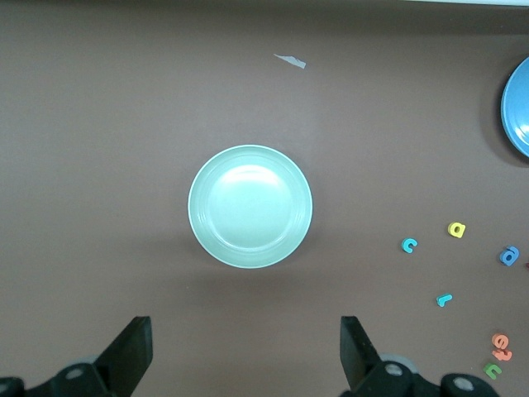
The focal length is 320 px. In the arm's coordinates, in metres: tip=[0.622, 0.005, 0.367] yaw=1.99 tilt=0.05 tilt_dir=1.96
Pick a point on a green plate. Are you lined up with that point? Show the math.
Green plate: at (250, 207)
Going straight down, the gripper lands at: (250, 220)
Offset right in the image ≈ 0.002 m
Offset up in the image ≈ 0.021 m
Image right, in the arm's axes = (cos(yaw), sin(yaw)) = (cos(1.99), sin(1.99)) = (-0.407, 0.913)
Image up, in the arm's axes = (-sin(yaw), cos(yaw)) = (-0.913, -0.407)
Move = offset right × image right + offset up × image up = 0.002 × (-0.407, 0.913) + 0.021 × (-0.913, -0.407) = (-0.020, -0.007) m
Goal = tip + move = (0.622, 0.005) + (-0.020, -0.007) = (0.602, -0.002) m
Distance to move = √((-0.020)² + (-0.007)²) = 0.021 m
Lined up (within 0.02 m)? 0.021 ≥ 0.02, so no
